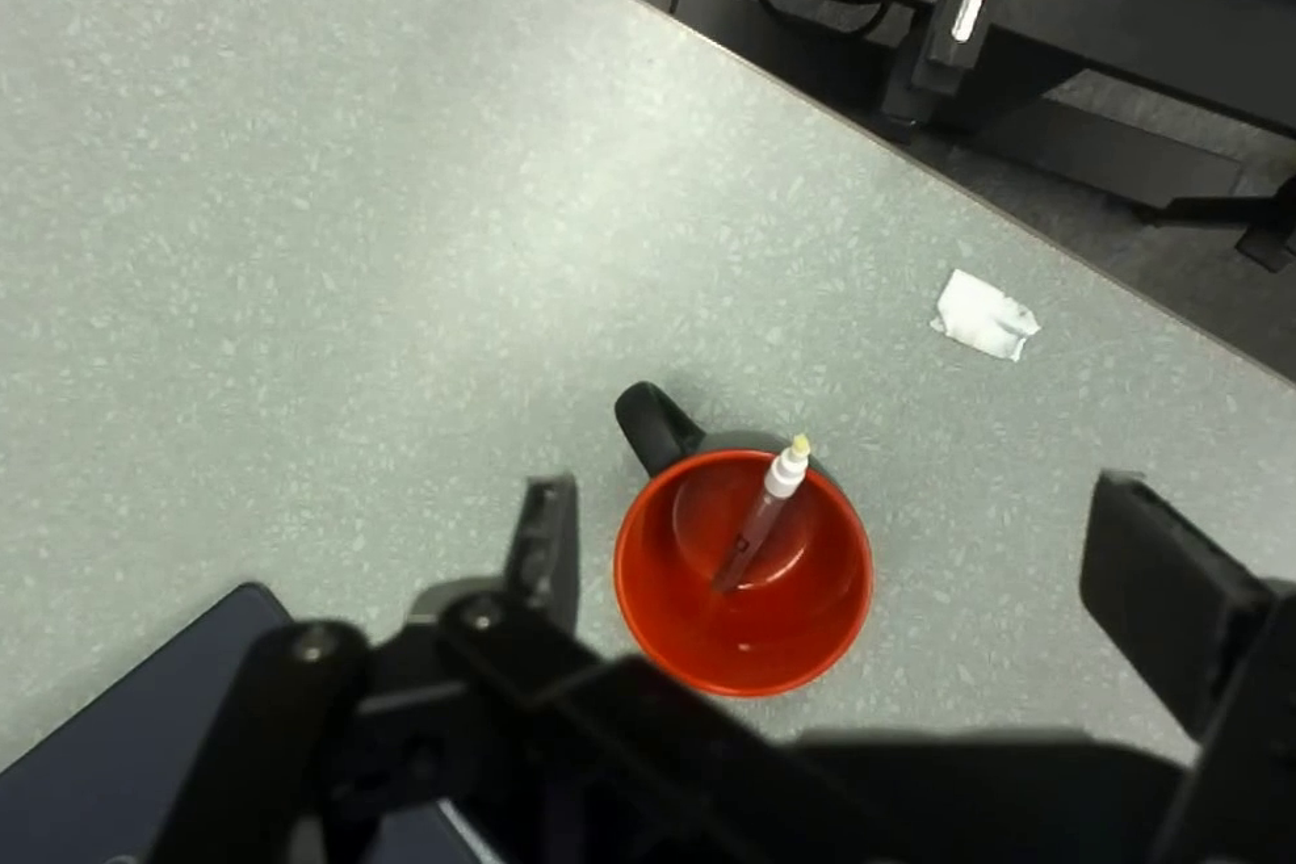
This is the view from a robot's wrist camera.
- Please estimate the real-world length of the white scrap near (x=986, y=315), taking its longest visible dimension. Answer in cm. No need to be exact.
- approx. 4 cm
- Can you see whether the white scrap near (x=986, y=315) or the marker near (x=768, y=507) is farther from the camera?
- the white scrap
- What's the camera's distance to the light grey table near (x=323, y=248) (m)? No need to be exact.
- approx. 0.43 m
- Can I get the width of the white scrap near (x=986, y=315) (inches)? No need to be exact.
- approx. 1 in
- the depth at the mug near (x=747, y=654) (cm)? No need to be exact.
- approx. 36 cm
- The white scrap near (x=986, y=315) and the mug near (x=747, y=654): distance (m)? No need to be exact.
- approx. 0.17 m
